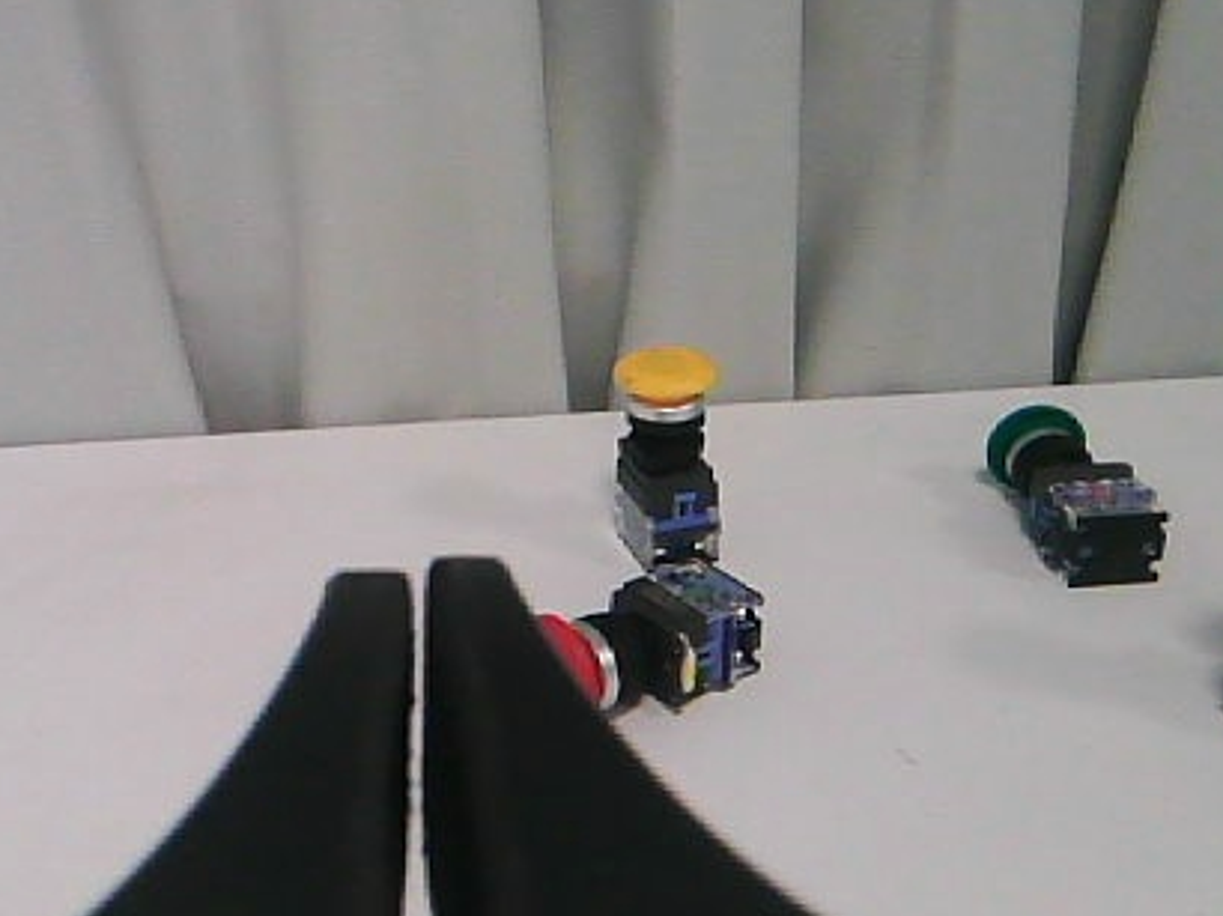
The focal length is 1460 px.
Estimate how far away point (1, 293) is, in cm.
65.8
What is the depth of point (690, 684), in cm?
46.2
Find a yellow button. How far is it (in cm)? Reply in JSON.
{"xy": [657, 374], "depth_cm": 52.8}
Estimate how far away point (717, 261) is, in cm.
64.9
